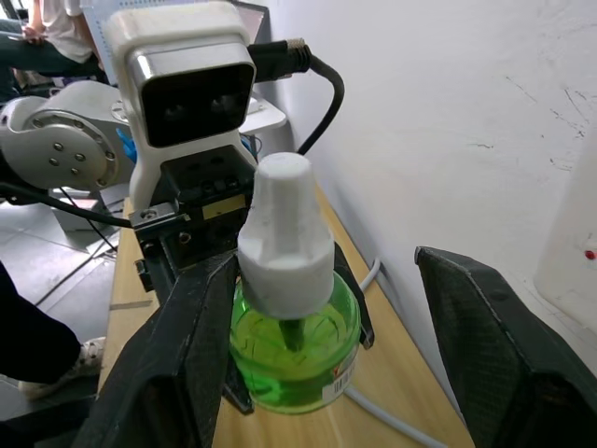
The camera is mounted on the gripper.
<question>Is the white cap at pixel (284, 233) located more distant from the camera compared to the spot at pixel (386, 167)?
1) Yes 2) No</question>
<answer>2</answer>
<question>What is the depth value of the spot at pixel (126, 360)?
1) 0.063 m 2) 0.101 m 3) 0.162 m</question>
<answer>1</answer>
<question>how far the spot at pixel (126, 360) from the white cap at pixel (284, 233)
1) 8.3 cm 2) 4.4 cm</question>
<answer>2</answer>
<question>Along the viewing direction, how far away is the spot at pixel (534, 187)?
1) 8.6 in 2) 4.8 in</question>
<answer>1</answer>
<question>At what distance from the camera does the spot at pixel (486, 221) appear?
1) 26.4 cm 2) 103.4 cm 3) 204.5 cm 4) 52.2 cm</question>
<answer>1</answer>
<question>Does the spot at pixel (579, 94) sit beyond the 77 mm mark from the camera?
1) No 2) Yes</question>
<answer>2</answer>
